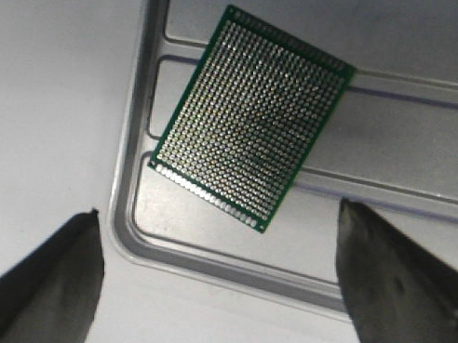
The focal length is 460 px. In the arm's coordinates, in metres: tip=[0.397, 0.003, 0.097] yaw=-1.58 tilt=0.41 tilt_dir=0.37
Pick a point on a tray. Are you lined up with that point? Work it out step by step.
Tray: at (414, 141)
Going straight down, the gripper lands at: (252, 194)
Offset right in the picture ≈ 0.067 m
Offset up in the picture ≈ 0.022 m
Picture right, in the arm's axes = (cos(yaw), sin(yaw)) = (cos(-1.58), sin(-1.58)) = (-0.009, -1.000)
Picture up, in the arm's axes = (-sin(yaw), cos(yaw)) = (1.000, -0.009)
Move = offset right × picture right + offset up × picture up = 0.067 × (-0.009, -1.000) + 0.022 × (1.000, -0.009) = (0.021, -0.067) m
Goal = tip + move = (0.397, 0.003) + (0.021, -0.067) = (0.418, -0.064) m
Length of the move = √(0.021² + (-0.067)²) = 0.070 m
Lined up (within 0.02 m)? 0.070 ≥ 0.02, so no
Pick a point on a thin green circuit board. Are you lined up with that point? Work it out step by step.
Thin green circuit board: at (263, 90)
Going straight down, the gripper lands at: (252, 194)
Offset right in the picture ≈ 0.007 m
Offset up in the picture ≈ 0.044 m
Picture right, in the arm's axes = (cos(yaw), sin(yaw)) = (cos(-1.58), sin(-1.58)) = (-0.009, -1.000)
Picture up, in the arm's axes = (-sin(yaw), cos(yaw)) = (1.000, -0.009)
Move = offset right × picture right + offset up × picture up = 0.007 × (-0.009, -1.000) + 0.044 × (1.000, -0.009) = (0.044, -0.007) m
Goal = tip + move = (0.397, 0.003) + (0.044, -0.007) = (0.441, -0.004) m
Length of the move = √(0.044² + (-0.007)²) = 0.045 m
Lined up (within 0.02 m)? 0.045 ≥ 0.02, so no
